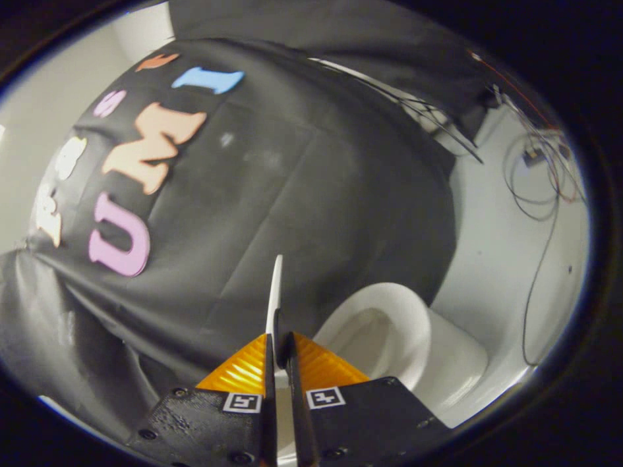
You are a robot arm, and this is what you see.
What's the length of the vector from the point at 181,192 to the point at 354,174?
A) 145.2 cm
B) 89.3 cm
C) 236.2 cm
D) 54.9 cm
D
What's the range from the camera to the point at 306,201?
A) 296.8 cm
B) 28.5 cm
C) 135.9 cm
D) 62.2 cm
D
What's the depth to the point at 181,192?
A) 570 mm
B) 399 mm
A
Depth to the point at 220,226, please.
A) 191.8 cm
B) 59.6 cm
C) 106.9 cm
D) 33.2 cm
B
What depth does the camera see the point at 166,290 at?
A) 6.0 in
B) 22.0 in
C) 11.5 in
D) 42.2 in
B
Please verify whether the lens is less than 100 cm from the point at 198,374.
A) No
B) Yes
B
